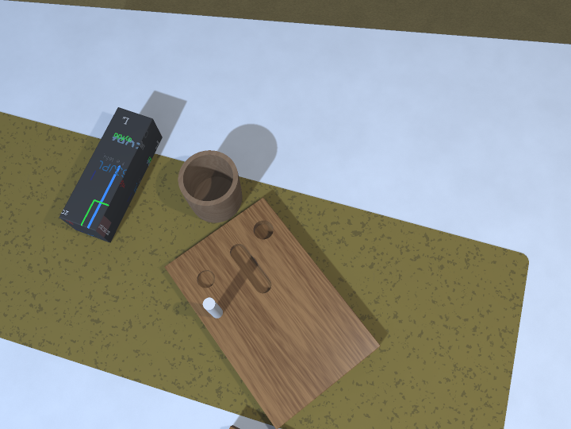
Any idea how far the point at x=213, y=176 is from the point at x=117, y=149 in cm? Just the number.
9.7
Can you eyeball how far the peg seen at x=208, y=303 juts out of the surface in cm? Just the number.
4.9
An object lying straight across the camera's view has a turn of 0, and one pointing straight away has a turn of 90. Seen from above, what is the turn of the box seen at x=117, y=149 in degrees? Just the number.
70
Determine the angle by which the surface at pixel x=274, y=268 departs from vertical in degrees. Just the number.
90
